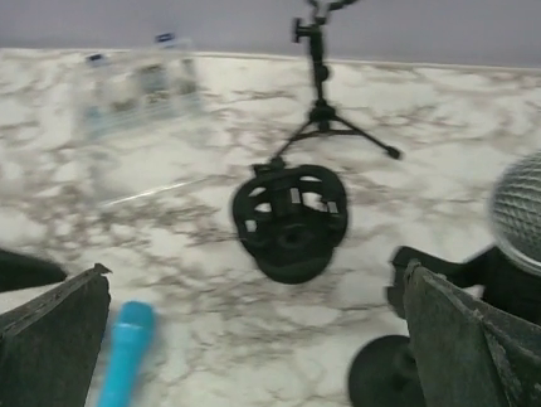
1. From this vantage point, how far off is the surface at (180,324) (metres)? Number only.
0.608
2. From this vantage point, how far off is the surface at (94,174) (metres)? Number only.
0.744
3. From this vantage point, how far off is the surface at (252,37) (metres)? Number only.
0.804
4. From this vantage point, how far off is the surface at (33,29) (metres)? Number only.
0.884
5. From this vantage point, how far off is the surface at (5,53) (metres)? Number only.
0.916
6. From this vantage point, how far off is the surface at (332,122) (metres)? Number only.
0.733
